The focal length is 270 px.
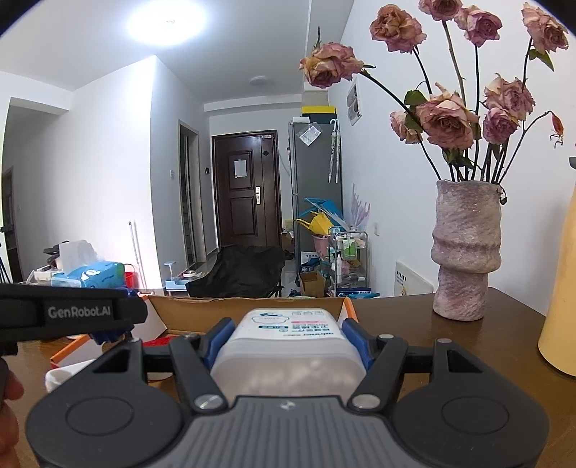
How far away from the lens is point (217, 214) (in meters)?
4.666

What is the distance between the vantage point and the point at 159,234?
2.647m

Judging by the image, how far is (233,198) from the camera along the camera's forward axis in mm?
4607

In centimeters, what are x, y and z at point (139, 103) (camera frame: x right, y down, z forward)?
(-159.5, -166.8, 217.2)

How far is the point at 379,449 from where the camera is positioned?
40mm

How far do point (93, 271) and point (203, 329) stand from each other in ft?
0.774

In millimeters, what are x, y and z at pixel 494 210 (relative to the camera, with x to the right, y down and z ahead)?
(329, -81, 334)

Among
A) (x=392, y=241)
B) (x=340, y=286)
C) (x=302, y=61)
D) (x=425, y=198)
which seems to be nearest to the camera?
(x=302, y=61)

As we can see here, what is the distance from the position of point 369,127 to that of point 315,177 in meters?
1.227

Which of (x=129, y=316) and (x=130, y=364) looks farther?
(x=129, y=316)

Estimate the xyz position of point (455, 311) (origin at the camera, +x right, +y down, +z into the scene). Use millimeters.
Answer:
(292, 91, 401)

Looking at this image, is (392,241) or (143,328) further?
(392,241)

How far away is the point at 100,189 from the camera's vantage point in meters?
2.366

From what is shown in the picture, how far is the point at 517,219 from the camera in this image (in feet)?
1.606

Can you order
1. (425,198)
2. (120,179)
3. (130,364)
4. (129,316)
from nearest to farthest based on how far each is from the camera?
(130,364)
(129,316)
(425,198)
(120,179)

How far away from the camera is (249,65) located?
2768 millimetres

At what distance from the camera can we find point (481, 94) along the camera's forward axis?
50.3cm

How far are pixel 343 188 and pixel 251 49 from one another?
1991 mm

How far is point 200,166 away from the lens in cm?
391.4

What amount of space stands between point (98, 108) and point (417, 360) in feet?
11.646

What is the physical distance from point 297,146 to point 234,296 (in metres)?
1.936

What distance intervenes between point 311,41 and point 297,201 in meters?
1.814
